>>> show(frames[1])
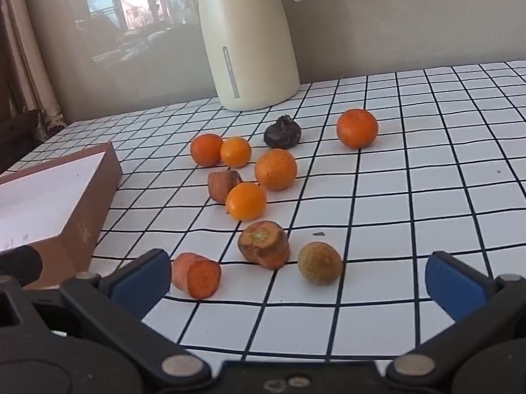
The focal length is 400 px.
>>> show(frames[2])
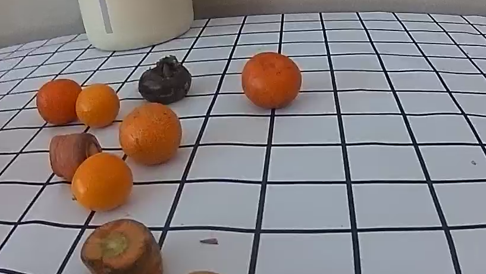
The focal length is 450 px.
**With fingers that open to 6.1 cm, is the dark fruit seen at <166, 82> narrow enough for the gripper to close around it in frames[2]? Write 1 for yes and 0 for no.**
1

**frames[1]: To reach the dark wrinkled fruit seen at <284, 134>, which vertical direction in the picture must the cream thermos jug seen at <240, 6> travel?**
Down.

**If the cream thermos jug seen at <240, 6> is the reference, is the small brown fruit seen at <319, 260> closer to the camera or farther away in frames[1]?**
Closer.

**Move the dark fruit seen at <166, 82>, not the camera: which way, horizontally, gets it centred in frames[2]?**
Right.

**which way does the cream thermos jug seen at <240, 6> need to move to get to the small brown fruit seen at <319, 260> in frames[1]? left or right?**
Right.

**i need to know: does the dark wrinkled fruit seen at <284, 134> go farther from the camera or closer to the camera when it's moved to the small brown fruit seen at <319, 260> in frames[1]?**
Closer.

